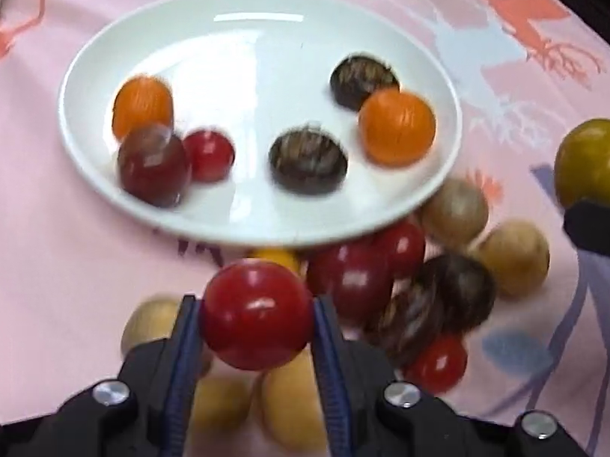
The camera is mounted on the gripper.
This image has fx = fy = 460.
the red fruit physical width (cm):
2.7
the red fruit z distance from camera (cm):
10.5
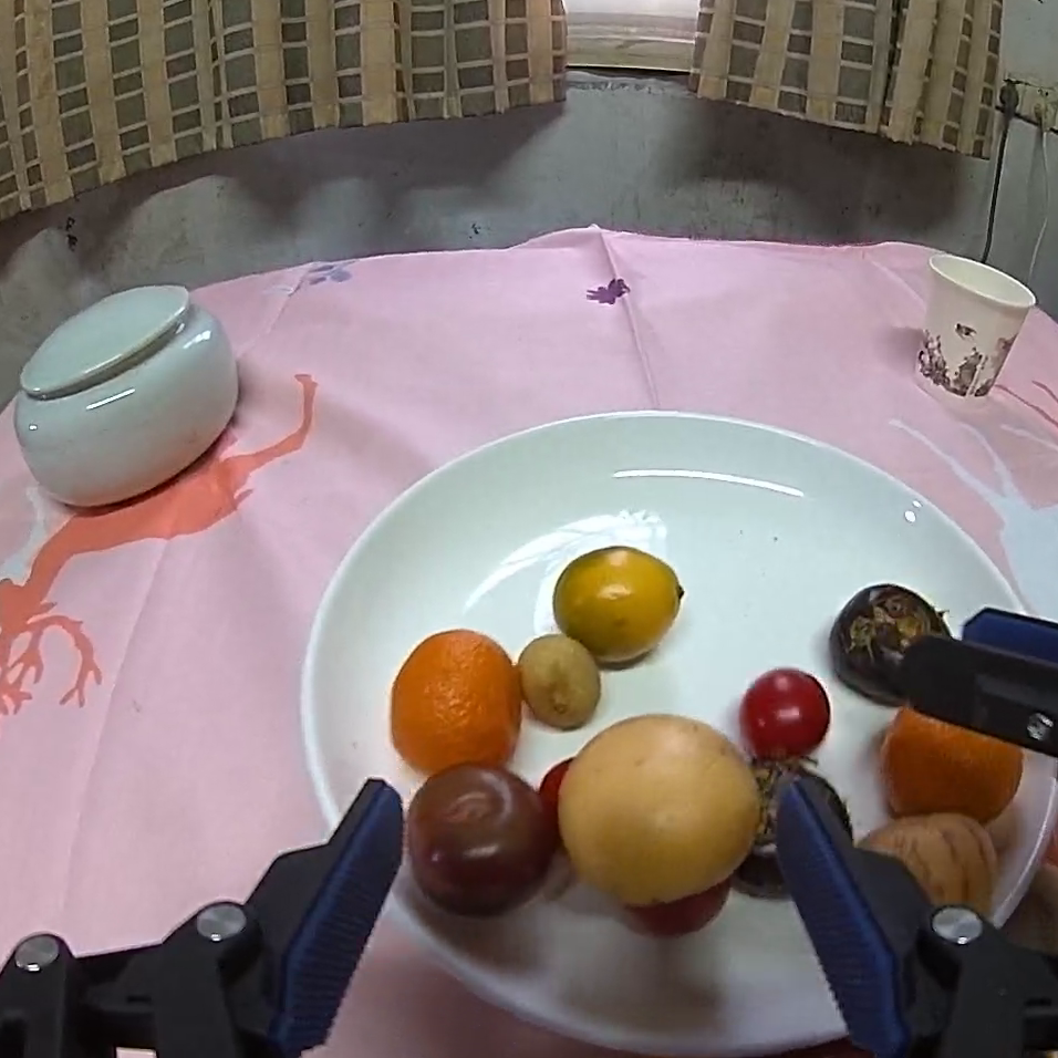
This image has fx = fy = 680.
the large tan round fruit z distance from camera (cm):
13.6
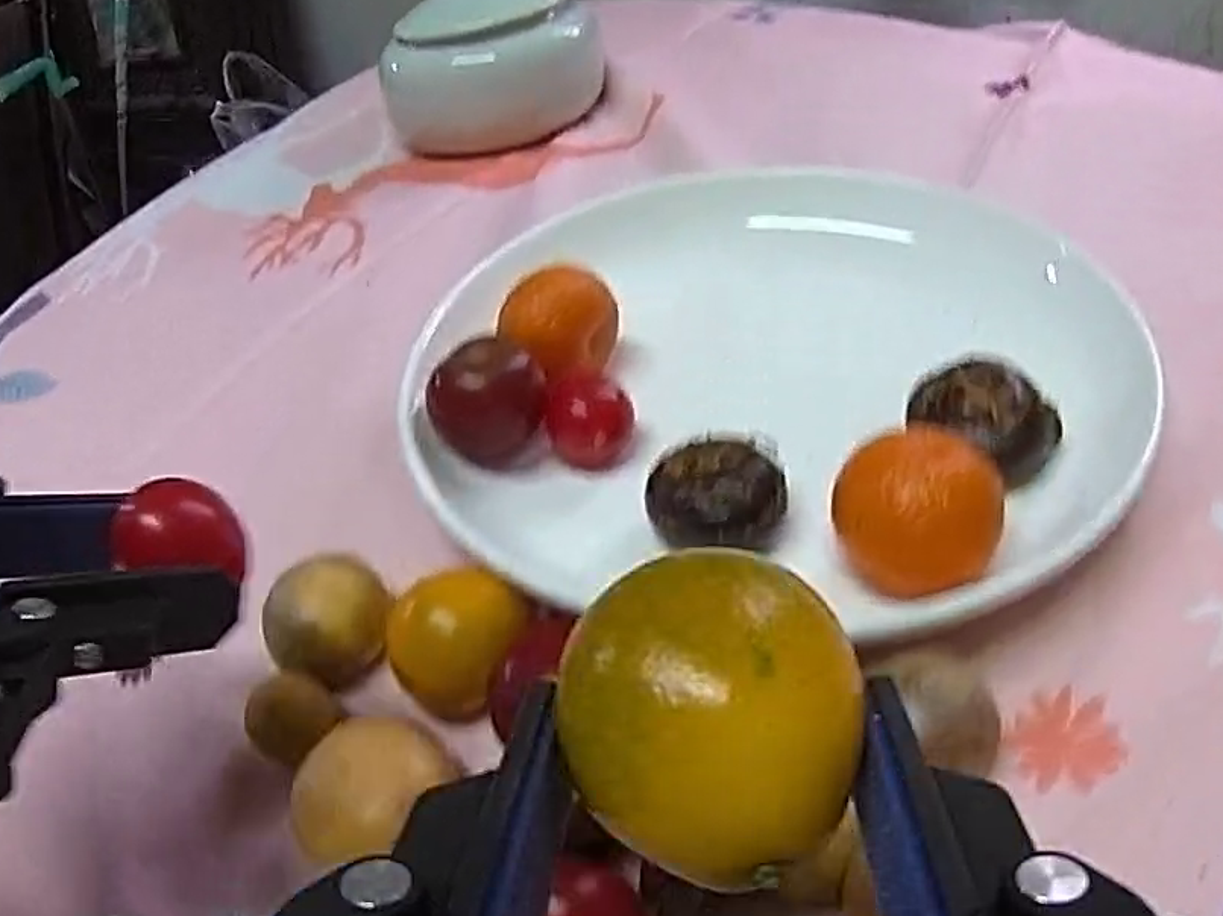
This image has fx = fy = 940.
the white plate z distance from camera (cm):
31.6
